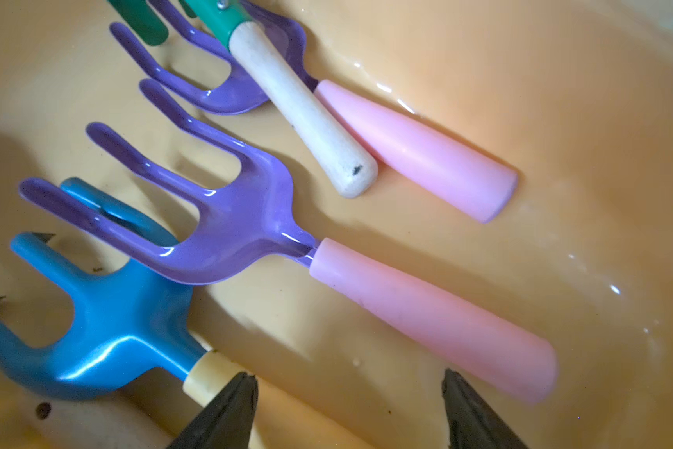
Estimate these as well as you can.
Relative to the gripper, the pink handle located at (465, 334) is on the right.
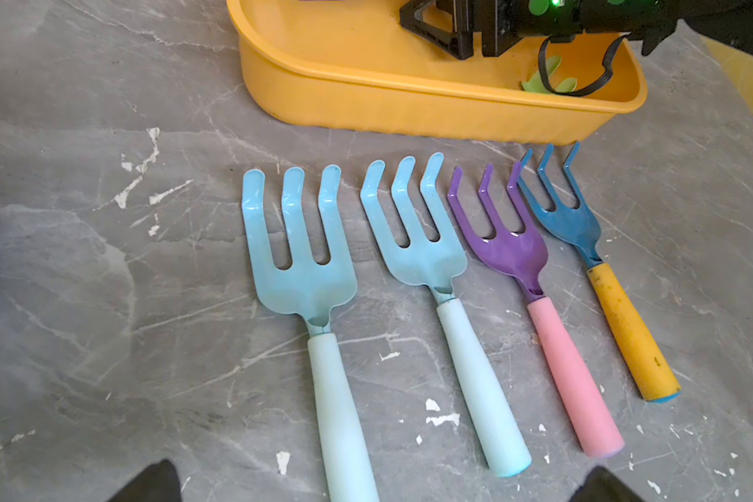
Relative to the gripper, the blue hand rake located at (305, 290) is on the left.
